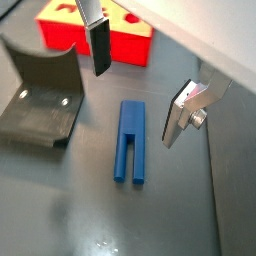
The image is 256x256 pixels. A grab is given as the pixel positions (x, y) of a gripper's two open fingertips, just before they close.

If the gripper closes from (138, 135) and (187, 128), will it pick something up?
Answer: No

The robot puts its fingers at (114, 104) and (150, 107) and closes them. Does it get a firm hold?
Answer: No

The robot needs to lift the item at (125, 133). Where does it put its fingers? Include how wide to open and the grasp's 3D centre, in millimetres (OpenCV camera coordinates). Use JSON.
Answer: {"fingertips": [[110, 138], [151, 142]], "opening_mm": 61, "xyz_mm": [9, 14, 231]}

